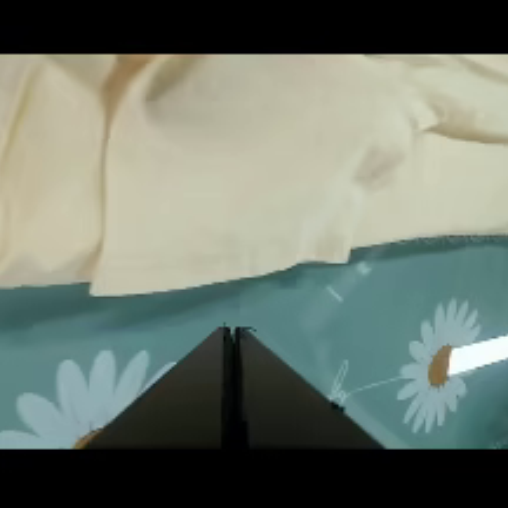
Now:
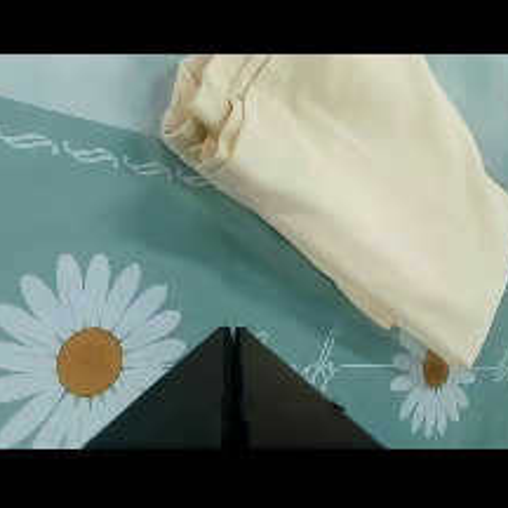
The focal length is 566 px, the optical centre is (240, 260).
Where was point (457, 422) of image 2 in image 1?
[455, 411]
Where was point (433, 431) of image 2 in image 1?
[433, 426]
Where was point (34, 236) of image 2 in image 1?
[27, 349]
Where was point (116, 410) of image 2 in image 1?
hidden
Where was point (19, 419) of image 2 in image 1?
out of view
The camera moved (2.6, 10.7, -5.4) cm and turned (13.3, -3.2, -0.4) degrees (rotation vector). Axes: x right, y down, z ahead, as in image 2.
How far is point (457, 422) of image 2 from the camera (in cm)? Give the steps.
In image 1: (455, 411)
Lens distortion: small
Corrected for the turn = (455, 411) rotated by (-13.3, 3.2, 0.4) degrees = (514, 572)
Disparity in y = 572 - 422 = 150 px
Pixels from centre = 572 - 260 = 312 px
Depth = (focal length * move down - pixels from centre * move ahead) / disparity = (566 * 10.7 - 312 * (-5.4)) / 150 = (6056.2 - (-1684.8)) / 150 = 7741 / 150 = 51.6 cm
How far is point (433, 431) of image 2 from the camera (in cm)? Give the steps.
In image 1: (433, 426)
Lens distortion: small
Corrected for the turn = (433, 426) rotated by (-13.3, 3.2, 0.4) degrees = (490, 590)
Disparity in y = 590 - 431 = 159 px
Pixels from centre = 590 - 260 = 330 px
Depth = (focal length * move down - pixels from centre * move ahead) / disparity = (566 * 10.7 - 330 * (-5.4)) / 159 = (6056.2 - (-1782)) / 159 = 7838.2 / 159 = 49.3 cm
